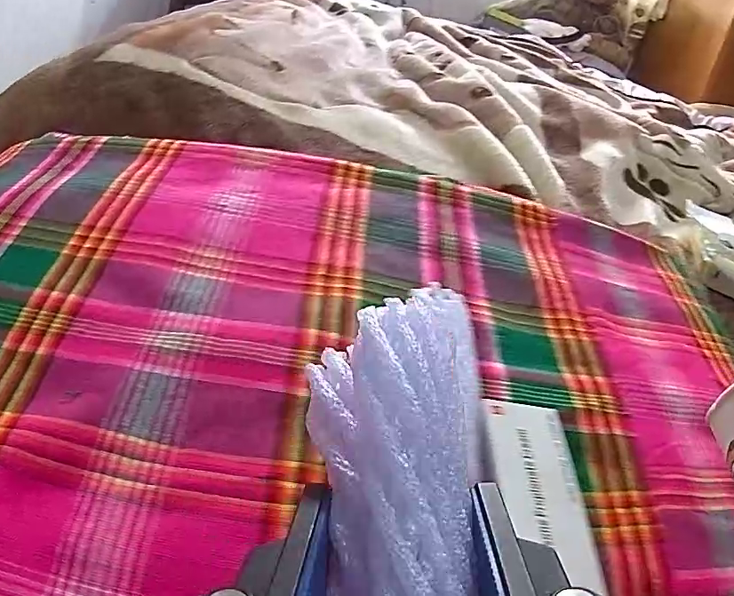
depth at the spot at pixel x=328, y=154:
0.553 meters
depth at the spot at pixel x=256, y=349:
0.246 meters
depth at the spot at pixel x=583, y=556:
0.169 meters
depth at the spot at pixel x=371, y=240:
0.339 meters
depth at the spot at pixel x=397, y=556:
0.095 meters
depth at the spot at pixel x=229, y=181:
0.356 meters
